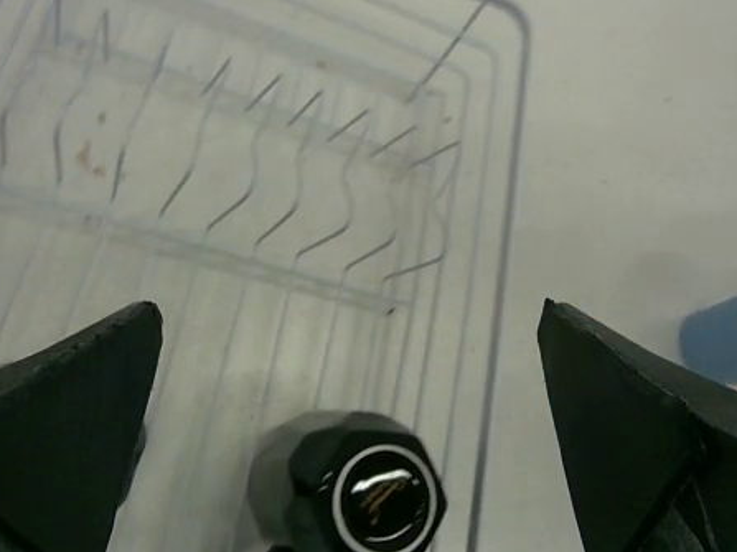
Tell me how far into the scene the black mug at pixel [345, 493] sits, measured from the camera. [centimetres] 27.6 centimetres
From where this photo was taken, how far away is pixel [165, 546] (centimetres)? 36.7 centimetres
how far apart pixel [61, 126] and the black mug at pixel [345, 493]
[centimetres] 29.4 centimetres
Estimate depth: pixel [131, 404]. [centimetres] 13.3 centimetres
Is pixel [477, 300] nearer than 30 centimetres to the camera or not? no
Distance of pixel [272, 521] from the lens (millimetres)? 323 millimetres
